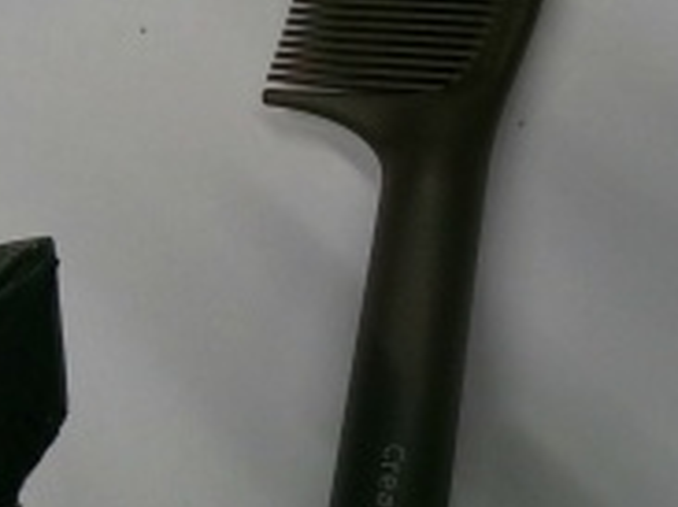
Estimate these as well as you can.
Length of the straight line joining the surface at (x=364, y=501) and the surface at (x=313, y=312), in cm? Just the number. -> 3.8
Length of the straight line joining the surface at (x=424, y=20) and the surface at (x=194, y=186), in cm? Just the number. -> 5.7
Length of the straight line joining the surface at (x=276, y=38) and the surface at (x=276, y=101), in cm? Just the number. -> 1.6
